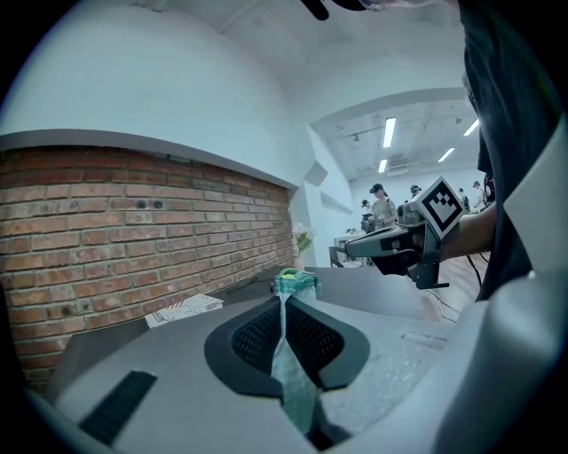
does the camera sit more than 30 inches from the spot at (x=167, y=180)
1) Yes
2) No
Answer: 2)
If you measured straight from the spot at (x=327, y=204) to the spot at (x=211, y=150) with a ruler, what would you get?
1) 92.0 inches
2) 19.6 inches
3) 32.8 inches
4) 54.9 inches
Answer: 1)
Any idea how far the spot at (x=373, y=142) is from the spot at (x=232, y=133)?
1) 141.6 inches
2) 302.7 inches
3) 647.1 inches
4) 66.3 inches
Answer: 1)
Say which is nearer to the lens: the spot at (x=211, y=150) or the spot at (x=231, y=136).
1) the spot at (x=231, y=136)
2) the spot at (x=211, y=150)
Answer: 2)
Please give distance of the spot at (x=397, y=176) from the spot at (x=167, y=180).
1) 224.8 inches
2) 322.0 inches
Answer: 1)
